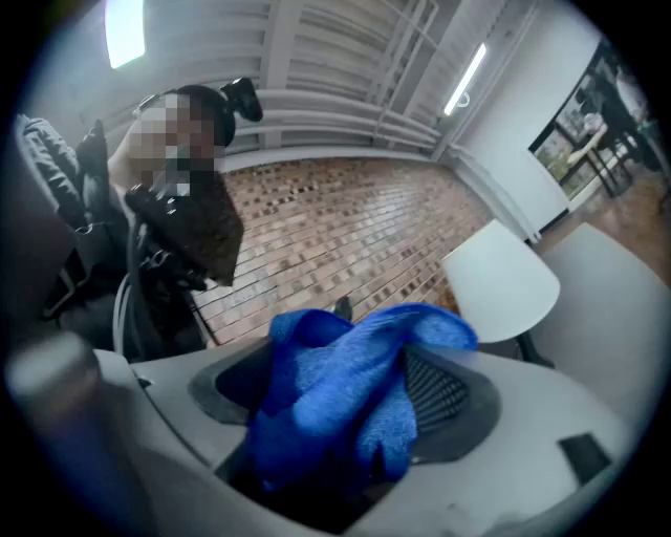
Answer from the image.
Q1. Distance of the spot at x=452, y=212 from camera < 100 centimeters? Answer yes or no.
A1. No

